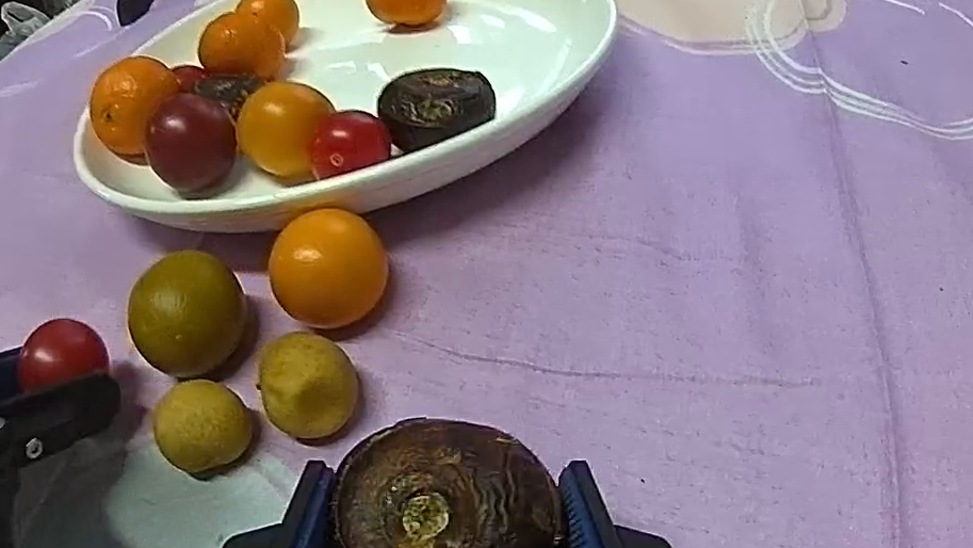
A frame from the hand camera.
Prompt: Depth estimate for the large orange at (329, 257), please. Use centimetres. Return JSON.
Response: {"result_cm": 18.2}

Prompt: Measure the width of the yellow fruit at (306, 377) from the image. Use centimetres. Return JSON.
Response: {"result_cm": 2.6}

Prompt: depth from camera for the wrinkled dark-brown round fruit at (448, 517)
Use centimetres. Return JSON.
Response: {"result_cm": 10.2}

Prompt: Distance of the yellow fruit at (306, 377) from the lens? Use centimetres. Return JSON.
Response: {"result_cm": 16.4}

